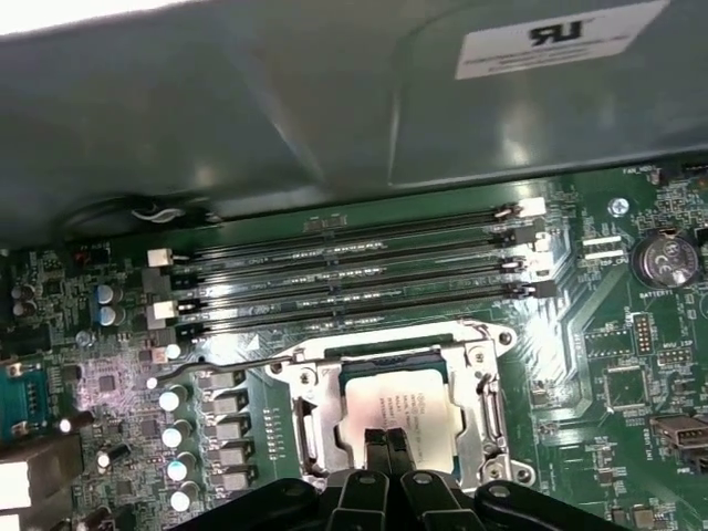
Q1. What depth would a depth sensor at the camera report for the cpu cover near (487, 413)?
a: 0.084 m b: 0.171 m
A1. b

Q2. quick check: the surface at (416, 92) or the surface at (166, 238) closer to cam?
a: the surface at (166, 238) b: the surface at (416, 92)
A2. b

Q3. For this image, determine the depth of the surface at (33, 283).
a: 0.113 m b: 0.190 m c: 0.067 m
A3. b

